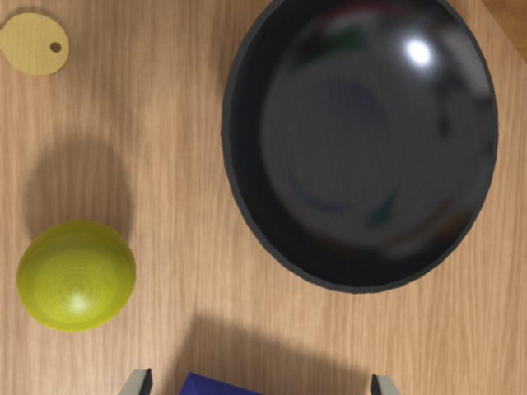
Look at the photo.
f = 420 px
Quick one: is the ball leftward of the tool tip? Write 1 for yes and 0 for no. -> 1
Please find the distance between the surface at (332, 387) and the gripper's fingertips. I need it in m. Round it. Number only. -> 0.11
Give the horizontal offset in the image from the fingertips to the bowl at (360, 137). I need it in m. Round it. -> right: 0.05
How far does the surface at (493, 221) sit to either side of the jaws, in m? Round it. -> right: 0.14
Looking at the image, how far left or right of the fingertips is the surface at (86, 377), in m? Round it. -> left: 0.07
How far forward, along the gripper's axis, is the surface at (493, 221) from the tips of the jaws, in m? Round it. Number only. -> 0.13
